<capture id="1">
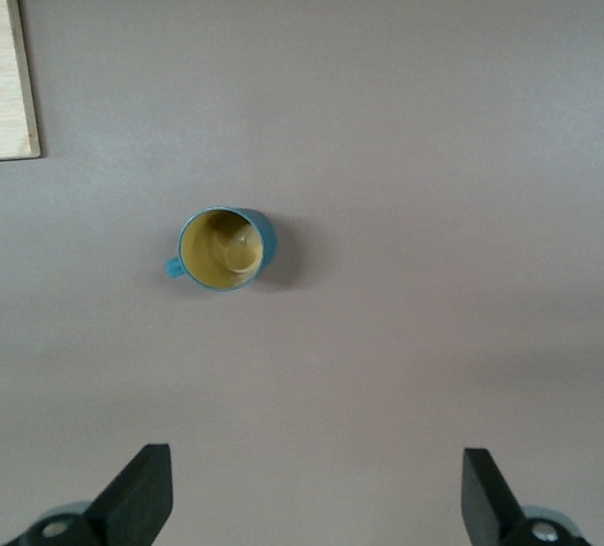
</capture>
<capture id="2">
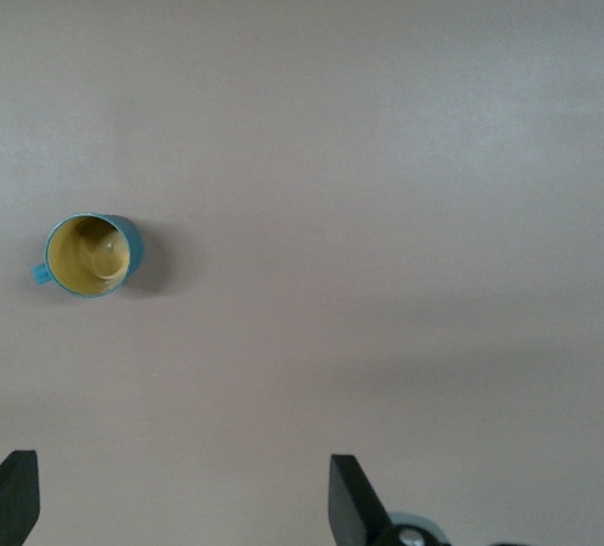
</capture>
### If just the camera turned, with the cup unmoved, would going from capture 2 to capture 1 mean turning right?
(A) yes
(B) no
B

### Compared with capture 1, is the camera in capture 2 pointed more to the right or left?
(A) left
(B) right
B

